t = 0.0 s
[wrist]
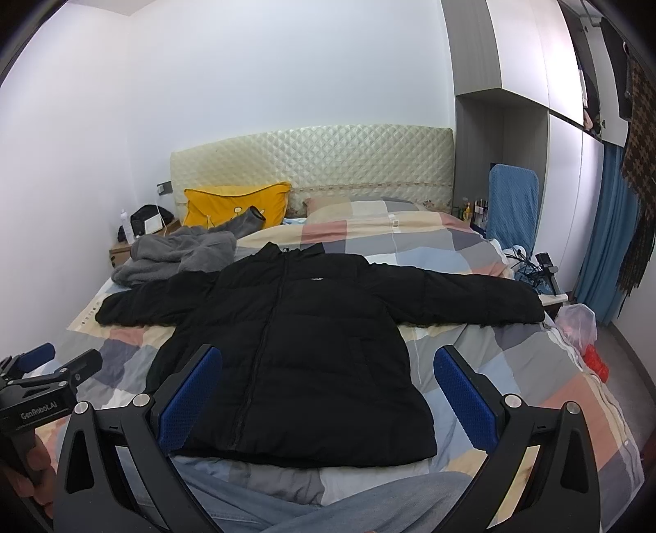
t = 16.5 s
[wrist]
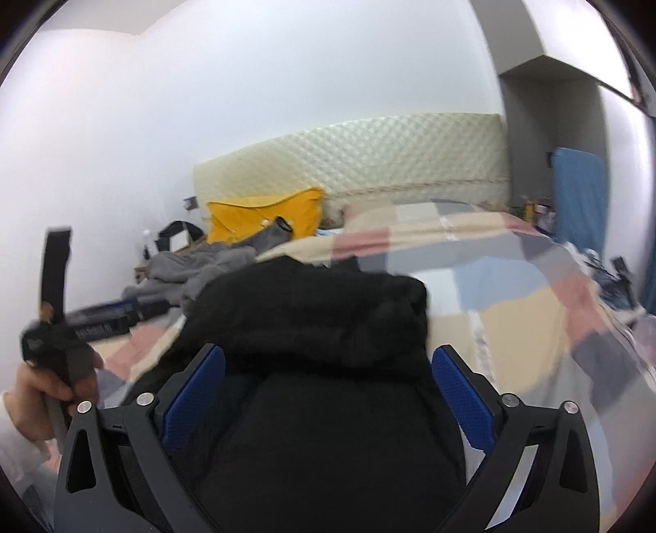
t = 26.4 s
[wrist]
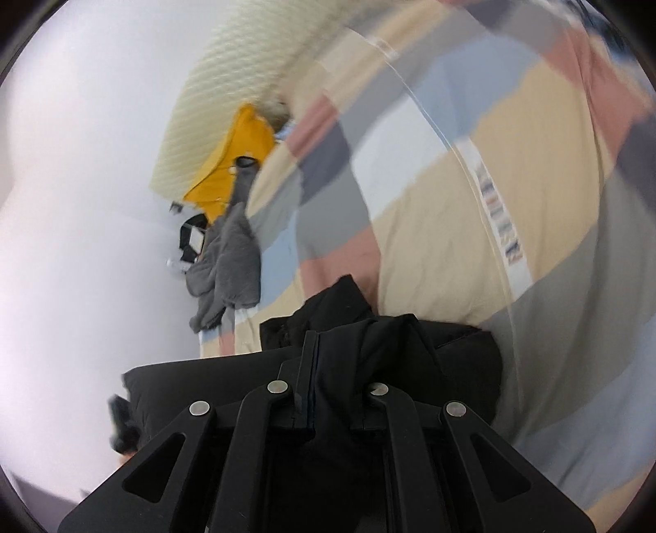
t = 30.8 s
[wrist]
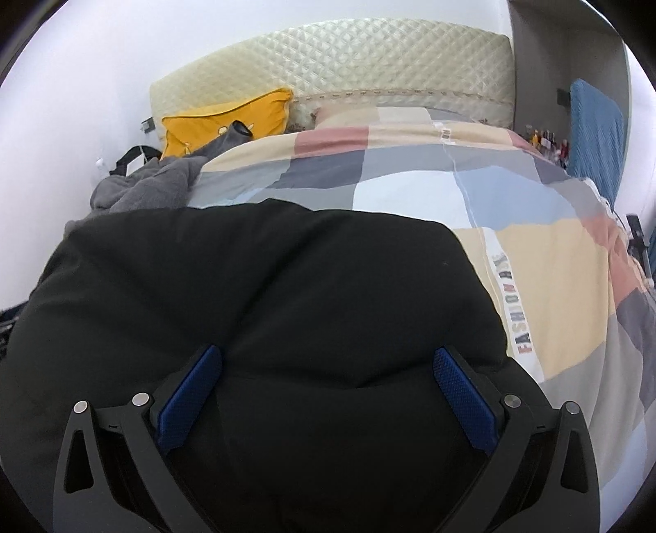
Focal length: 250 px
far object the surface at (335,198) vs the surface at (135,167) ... The surface at (135,167)
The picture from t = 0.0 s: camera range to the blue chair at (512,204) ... 94.0 centimetres
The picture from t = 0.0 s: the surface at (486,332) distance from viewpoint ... 49.6 centimetres
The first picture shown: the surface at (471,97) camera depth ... 99.4 centimetres
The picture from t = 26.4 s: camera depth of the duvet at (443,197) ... 30.5 centimetres
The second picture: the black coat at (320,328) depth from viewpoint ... 35.1 centimetres
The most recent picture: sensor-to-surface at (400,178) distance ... 40.5 centimetres
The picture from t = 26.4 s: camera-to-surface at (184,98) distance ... 77.3 centimetres
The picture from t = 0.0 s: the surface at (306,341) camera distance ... 46.1 centimetres
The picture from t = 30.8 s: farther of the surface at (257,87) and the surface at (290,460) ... The surface at (257,87)
